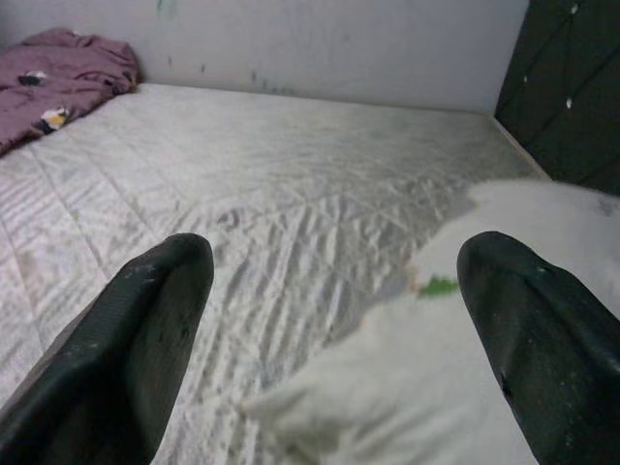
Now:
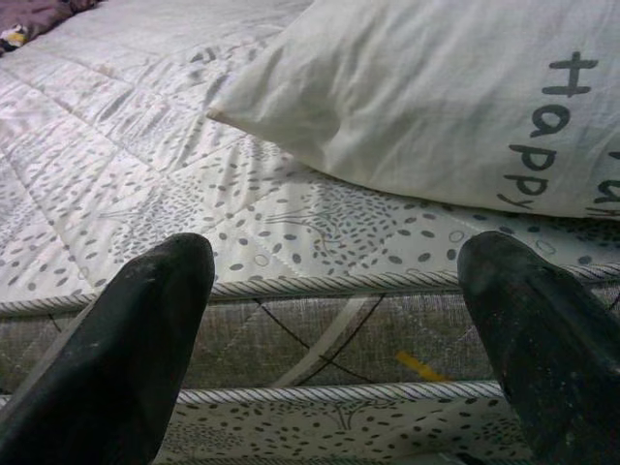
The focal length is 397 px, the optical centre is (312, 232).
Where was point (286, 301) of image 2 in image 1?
out of view
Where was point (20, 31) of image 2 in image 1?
[62, 114]
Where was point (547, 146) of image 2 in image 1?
out of view
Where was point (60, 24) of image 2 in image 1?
[100, 107]
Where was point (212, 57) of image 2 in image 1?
[236, 221]
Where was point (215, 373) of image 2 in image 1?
out of view
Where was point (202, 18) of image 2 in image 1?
[233, 152]
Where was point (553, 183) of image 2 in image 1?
out of view
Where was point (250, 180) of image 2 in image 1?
[254, 447]
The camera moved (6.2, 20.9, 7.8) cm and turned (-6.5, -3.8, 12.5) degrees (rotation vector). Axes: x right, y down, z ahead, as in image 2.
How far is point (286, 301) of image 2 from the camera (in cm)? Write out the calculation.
Same point in image 1: out of view, so can't triangulate
Depth by eye ≈ 23.3 cm
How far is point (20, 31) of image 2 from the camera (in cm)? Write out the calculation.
Same point in image 1: (62, 114)
Lens distortion: small
With the camera's turn undone = (62, 114) rotated by (6.5, 3.8, -12.5) degrees = (66, 124)
Shift in y = 124 − 31 = 93 px
Pixels from centre = 124 − 232 = -108 px
Depth = (focal length × move down − pixels from centre × move ahead) ÷ shift = (397 × 20.9 − (-108) × 7.8) ÷ 93 = (8297.3 − (-842.4)) ÷ 93 = 9139.7 ÷ 93 = 98.3 cm
